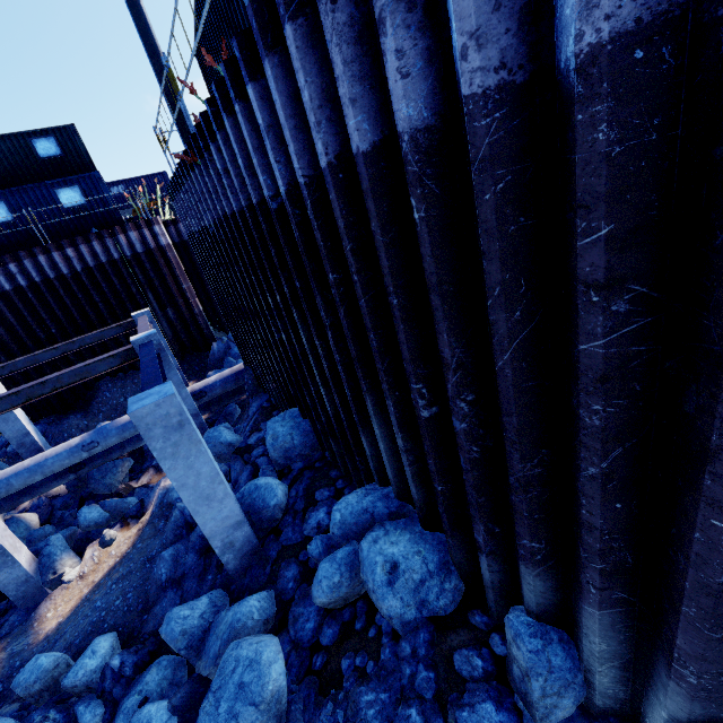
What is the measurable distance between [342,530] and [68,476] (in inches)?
418

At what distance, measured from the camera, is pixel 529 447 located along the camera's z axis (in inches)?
91.7

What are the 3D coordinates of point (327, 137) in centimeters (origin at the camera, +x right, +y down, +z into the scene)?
(-26, -167, 269)

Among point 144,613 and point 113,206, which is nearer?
point 144,613

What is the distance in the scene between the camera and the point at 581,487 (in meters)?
2.05

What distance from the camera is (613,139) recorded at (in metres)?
1.26

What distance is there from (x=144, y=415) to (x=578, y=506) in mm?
4945

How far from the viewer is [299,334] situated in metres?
5.59

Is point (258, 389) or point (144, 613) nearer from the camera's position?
point (144, 613)

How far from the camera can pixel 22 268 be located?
48.1ft

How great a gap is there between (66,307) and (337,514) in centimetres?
1696

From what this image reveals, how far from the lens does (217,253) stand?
7953 mm

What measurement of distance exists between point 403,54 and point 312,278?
2.38m

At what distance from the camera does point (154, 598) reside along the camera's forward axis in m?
7.00

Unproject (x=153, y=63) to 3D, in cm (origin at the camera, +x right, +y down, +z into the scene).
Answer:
(-479, -684, 830)

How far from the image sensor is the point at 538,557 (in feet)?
9.09

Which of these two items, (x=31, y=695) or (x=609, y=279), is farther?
(x=31, y=695)

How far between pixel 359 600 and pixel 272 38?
19.3 ft

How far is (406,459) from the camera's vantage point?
4.00 m

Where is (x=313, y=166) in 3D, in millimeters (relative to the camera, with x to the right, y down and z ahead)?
(-416, -1687, 3129)

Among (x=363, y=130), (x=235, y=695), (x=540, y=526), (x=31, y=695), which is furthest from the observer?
(x=31, y=695)

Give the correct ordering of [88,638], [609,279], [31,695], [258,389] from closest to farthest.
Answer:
[609,279], [31,695], [88,638], [258,389]

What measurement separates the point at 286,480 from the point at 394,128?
655 cm
